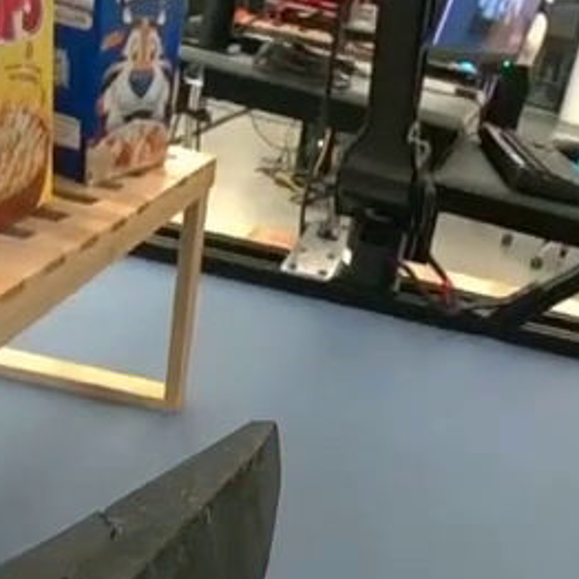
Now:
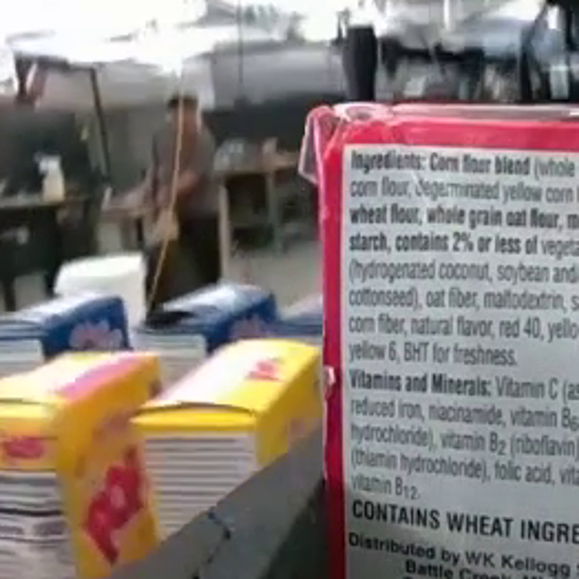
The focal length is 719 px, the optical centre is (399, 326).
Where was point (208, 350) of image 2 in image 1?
out of view
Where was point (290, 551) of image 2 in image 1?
on the gripper
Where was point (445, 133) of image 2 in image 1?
moved
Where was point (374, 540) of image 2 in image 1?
moved
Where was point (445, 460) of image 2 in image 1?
out of view
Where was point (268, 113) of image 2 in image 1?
out of view
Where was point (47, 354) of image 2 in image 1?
out of view
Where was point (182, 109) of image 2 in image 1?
out of view
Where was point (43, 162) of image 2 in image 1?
out of view
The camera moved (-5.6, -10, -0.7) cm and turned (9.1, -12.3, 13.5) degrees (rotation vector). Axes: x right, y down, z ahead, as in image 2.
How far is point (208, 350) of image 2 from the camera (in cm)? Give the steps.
Match in image 1: out of view, so can't triangulate
Depth by eye ≈ 34.0 cm
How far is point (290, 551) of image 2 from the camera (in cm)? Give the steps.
Match in image 1: it moves with the camera, so can't triangulate
Depth by eye ≈ 7.2 cm
